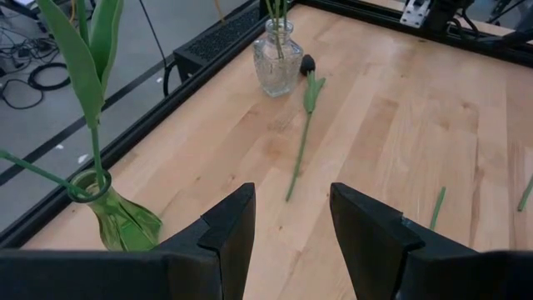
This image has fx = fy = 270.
Prompt: Does the broad leaf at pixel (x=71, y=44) fall short of being as far from the camera as the green vase? Answer in JSON.
Response: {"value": "yes"}

Prompt: Towing the broad leaf and the green vase away from the lens together, is the green vase the trailing one? Answer in JSON.
Response: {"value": "no"}

Prompt: Rotating the picture 90 degrees counterclockwise, which would sit farther left, the broad leaf or the green vase? Answer in JSON.
Response: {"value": "the broad leaf"}

Prompt: If you push the broad leaf toward the centre of the photo, on which side of it are you, right or left? Answer in JSON.
Response: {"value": "left"}

